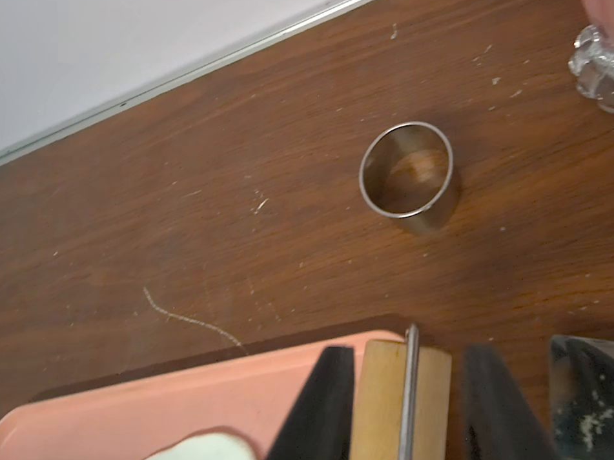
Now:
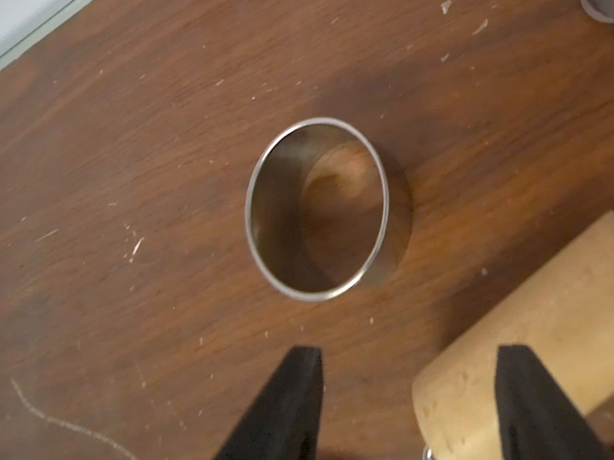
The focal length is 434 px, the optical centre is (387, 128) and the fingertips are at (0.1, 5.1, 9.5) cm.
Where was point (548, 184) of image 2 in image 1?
[548, 181]
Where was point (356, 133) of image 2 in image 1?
[439, 133]
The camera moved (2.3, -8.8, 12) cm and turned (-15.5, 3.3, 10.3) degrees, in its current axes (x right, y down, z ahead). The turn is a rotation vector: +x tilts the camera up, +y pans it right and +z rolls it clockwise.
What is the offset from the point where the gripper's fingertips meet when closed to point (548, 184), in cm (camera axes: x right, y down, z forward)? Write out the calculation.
In image 1: (548, 181)
Lens distortion: small
With the camera's turn undone = (548, 181) rotated by (15.5, -3.3, -10.3) degrees = (518, 36)
Parallax in y = 36 − 184 = -148 px
Pixels from centre = 36 − 128 = -92 px
Depth = (focal length × move down − pixels from centre × move ahead) / parallax = (434 × (-8.8) − (-92) × 12) / (-148) = (-3819.2 − (-1104)) / (-148) = -2715.2 / (-148) = 18.3 cm
Right of the camera ≈ 6.8 cm
Down from the camera ≈ 2.2 cm
From the fingertips = (right, down, depth) − fingertips = (6.8, 2.2, 18.3) − (0.1, 5.1, 9.5) = (6.7, -2.9, 8.8) cm
Is that point where the fingertips would close? no
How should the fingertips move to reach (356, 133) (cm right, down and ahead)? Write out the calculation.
In image 1: (439, 133)
Lens distortion: small
With the camera's turn undone = (439, 133) rotated by (15.5, -3.3, -10.3) degrees = (404, 6)
Parallax in y = 6 − 133 = -127 px
Pixels from centre = 6 − 128 = -122 px
Depth = (focal length × move down − pixels from centre × move ahead) / parallax = (434 × (-8.8) − (-122) × 12) / (-127) = (-3819.2 − (-1464)) / (-127) = -2355.2 / (-127) = 18.5 cm
Right of the camera = (x − centre x) × depth / focal length = (356 − 387) × 18.5 / 434 = -1.3 cm
Down from the camera = (y − centre y) × depth / focal length = (133 − 128) × 18.5 / 434 = 0.2 cm
From the fingertips = (right, down, depth) − fingertips = (-1.3, 0.2, 18.5) − (0.1, 5.1, 9.5) = (-1.4, -4.9, 9.0) cm
Is that point where the fingertips would close? no
